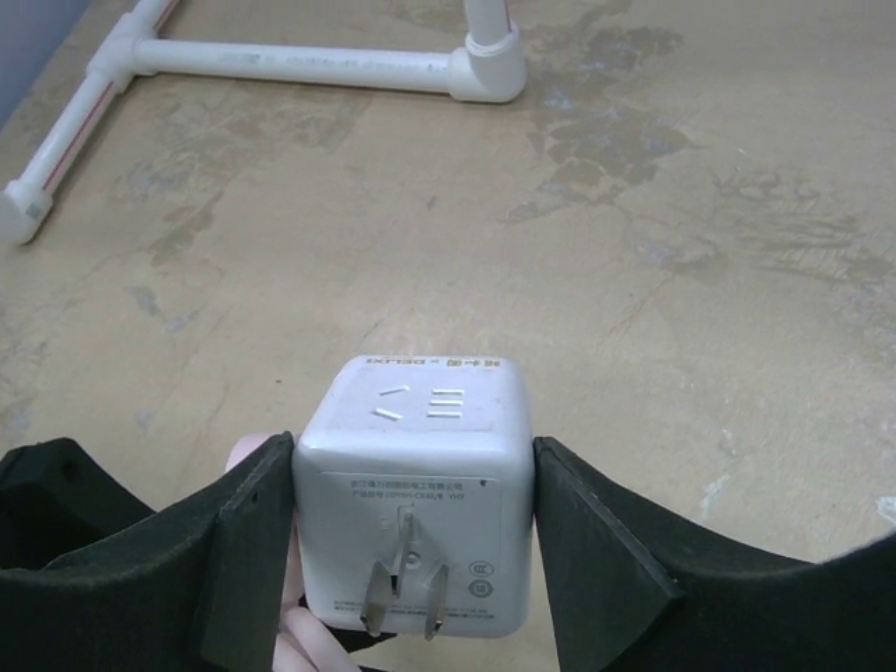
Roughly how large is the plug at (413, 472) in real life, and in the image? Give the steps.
Real size ≈ 6.9 cm
Opposite edges: (413, 357), (413, 633)
Apparent size = 633 - 357 = 276 px
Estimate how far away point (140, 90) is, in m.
0.542
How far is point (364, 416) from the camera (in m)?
0.146
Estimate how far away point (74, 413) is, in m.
0.410
